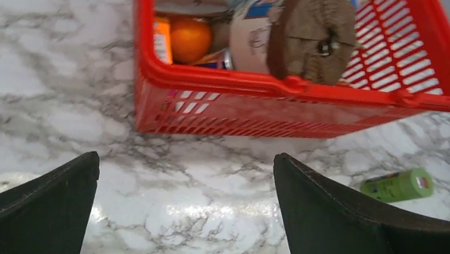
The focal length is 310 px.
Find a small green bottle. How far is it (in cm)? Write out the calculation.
Location: (410, 184)
Edges: (394, 173), (399, 201)
Apparent span = sqrt((399 - 394)**2 + (201 - 173)**2) = 28 px
Real span ~ 4.6 cm
Depth = focal length * real span / apparent span = 310 * 4.6 / 28 = 50.9 cm
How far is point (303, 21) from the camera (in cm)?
31.0
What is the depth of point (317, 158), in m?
0.58
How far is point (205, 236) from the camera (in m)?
0.46
